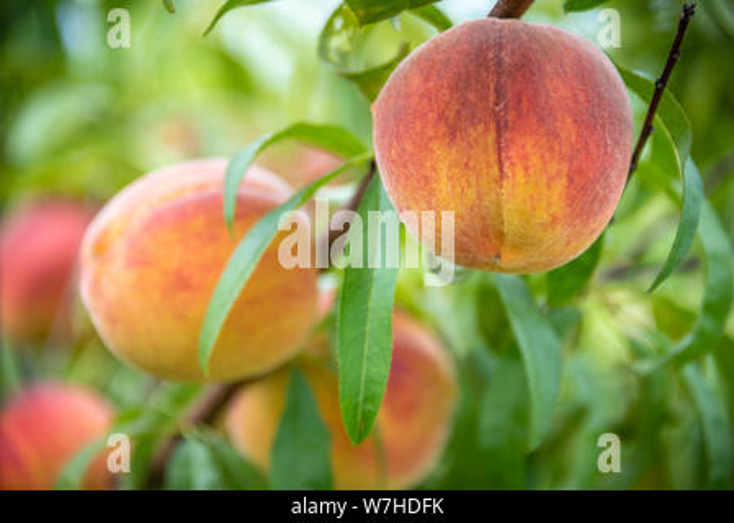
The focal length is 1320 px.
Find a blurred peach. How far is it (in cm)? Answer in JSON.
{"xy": [396, 417], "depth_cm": 47.9}
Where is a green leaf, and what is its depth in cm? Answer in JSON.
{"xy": [367, 321], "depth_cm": 35.5}
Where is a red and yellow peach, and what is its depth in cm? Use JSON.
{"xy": [507, 143], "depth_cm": 31.6}
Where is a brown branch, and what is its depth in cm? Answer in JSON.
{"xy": [226, 393], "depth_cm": 45.9}
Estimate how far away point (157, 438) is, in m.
0.49
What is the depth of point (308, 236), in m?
0.41
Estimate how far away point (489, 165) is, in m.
0.32
